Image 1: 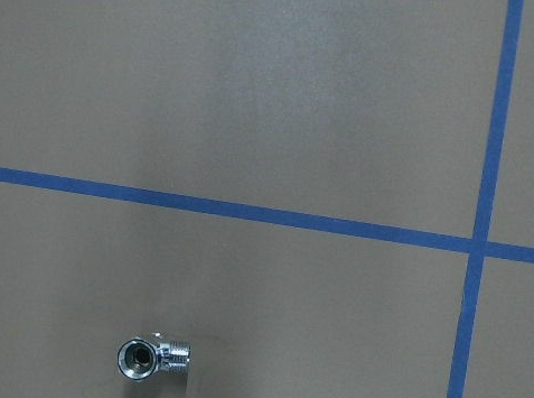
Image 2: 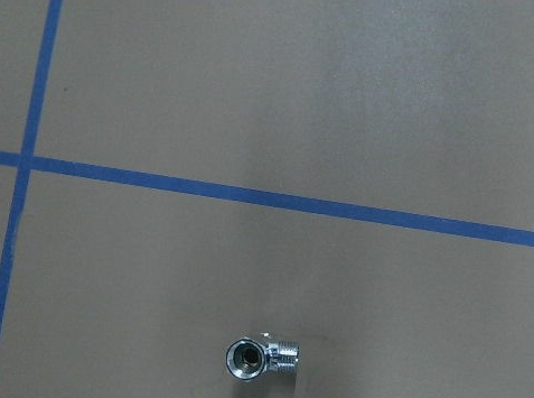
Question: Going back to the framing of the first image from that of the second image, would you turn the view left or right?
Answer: Right

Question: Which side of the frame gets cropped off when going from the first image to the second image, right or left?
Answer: Right

